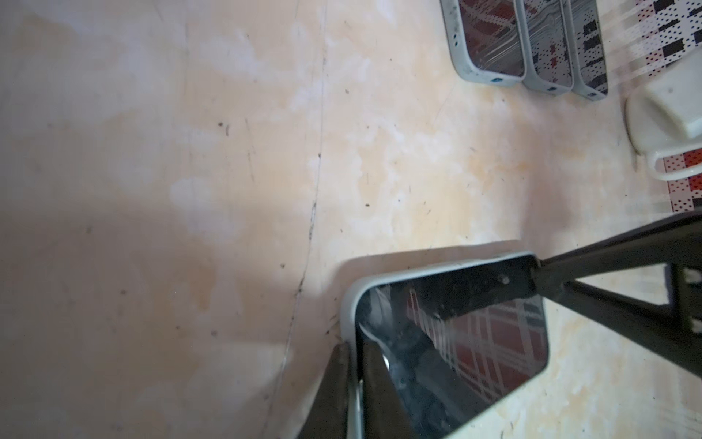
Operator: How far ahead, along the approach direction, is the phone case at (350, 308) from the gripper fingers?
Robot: 0.012 m
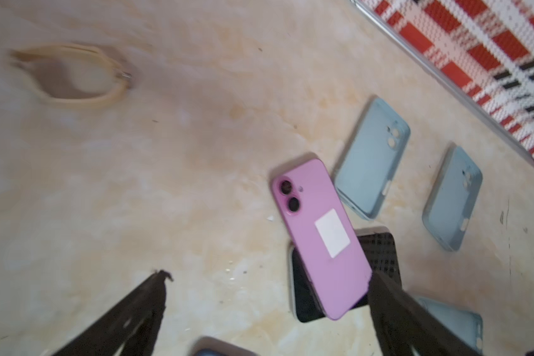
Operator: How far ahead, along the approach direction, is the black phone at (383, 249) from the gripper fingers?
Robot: 0.126 m
